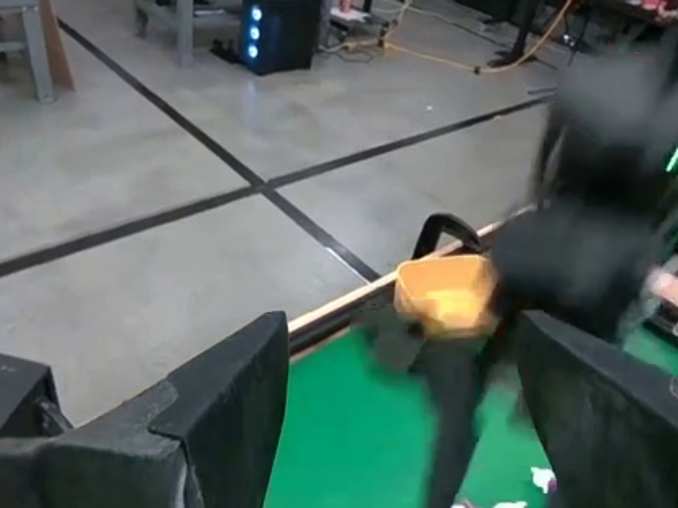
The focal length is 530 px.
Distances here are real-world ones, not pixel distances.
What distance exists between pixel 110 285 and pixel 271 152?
127.6 cm

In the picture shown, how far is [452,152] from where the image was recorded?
3.303 m

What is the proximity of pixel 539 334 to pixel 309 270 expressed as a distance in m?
2.088

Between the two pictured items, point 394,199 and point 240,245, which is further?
point 394,199

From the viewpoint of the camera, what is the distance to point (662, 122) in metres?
0.222

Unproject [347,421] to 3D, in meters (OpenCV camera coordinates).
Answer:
(0.009, 0.180, 0.567)

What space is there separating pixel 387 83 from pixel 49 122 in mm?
2390

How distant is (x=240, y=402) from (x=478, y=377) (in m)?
0.183

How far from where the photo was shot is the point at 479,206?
112.25 inches

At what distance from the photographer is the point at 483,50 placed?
5.209 metres

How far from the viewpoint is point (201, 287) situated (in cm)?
200.2

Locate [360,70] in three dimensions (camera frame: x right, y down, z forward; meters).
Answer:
(0.171, -1.478, 4.193)

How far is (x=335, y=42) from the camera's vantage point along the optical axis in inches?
182.17

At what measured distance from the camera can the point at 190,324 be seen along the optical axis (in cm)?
184.5

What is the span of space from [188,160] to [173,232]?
24.12 inches

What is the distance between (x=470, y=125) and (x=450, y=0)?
2.842 metres

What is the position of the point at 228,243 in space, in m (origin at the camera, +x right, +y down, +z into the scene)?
(-0.463, -0.045, 2.235)

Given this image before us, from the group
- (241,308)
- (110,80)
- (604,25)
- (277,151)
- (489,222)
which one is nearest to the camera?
(241,308)

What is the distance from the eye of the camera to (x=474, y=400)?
0.760ft

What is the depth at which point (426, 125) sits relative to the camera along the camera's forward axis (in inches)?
140.94

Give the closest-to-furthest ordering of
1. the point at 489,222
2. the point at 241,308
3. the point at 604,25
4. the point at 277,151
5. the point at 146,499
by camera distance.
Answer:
the point at 146,499
the point at 241,308
the point at 489,222
the point at 277,151
the point at 604,25

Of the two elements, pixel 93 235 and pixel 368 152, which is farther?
pixel 368 152

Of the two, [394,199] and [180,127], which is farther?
[180,127]
